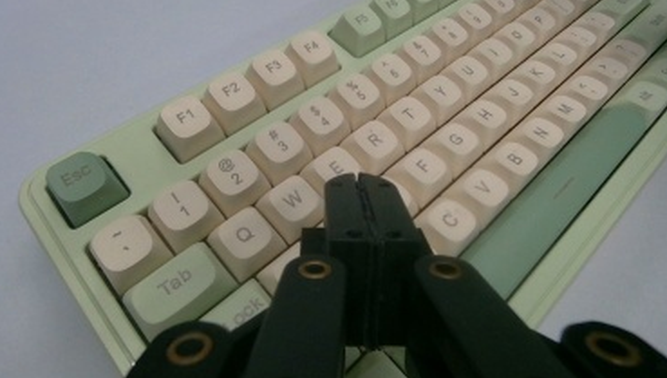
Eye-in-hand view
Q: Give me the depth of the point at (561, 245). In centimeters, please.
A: 13.3
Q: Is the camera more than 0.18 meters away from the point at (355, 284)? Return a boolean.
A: false
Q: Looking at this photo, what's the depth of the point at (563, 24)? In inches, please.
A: 7.6
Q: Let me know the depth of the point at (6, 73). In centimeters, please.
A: 18.5
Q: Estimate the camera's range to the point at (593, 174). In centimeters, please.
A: 14.4
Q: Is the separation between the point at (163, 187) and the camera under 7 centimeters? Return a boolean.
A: false
